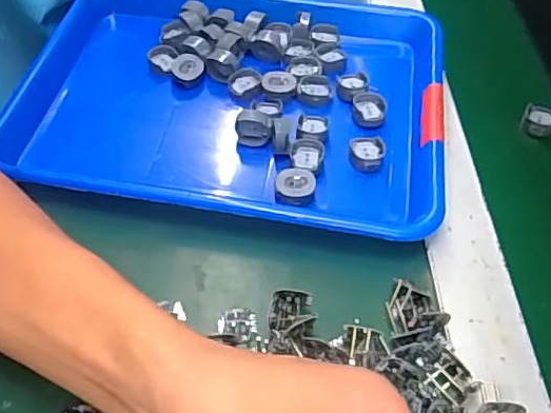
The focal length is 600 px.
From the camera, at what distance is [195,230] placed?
0.42 meters

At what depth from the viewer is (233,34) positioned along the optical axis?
0.51 metres

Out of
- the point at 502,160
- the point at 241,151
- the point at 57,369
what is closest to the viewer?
the point at 57,369

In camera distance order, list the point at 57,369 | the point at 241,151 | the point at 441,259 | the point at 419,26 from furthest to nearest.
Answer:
the point at 419,26
the point at 241,151
the point at 441,259
the point at 57,369

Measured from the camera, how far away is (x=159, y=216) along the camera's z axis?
0.42m

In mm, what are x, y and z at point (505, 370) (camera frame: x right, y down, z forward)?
(132, 94, 362)

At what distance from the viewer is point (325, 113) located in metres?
0.48

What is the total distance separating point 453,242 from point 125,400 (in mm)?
255

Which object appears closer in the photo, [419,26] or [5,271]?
[5,271]

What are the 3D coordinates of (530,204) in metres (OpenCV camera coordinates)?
(0.235, -0.002, 0.572)

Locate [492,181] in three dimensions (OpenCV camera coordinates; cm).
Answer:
(20.8, -2.5, 59.2)

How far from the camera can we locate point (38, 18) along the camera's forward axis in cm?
56.1

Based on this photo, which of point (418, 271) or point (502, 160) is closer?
point (418, 271)

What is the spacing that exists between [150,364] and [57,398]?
0.15 m

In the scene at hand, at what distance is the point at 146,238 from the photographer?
42.2 centimetres

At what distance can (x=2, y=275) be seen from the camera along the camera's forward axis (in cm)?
28.1

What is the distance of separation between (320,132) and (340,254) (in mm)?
97

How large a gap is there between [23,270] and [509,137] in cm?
45.7

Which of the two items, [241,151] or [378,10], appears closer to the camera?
[241,151]

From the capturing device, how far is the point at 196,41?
513 mm

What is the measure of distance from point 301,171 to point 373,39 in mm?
178

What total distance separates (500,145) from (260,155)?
252 mm

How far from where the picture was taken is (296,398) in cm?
21.4
